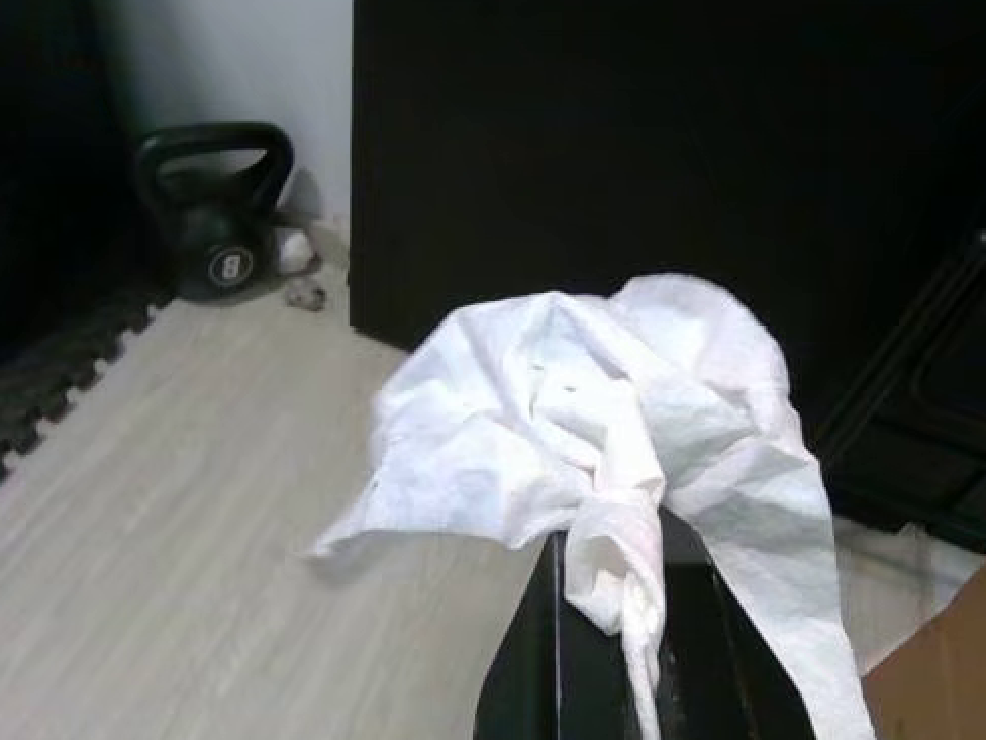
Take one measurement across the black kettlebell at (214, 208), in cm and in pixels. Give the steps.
Physical size ≈ 23.3 cm
Edges: (214, 124), (214, 298)
Size in the image = 298 - 124 = 174 px
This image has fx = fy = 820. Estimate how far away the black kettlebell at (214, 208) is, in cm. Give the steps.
Depth = focal length * physical size / size in the image = 820 * 23.3 / 174 = 109.8 cm
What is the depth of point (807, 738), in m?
0.067
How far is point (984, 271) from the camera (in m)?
0.690
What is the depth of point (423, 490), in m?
0.111
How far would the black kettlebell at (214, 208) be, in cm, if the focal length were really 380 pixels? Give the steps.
Depth = focal length * physical size / size in the image = 380 * 23.3 / 174 = 50.9 cm
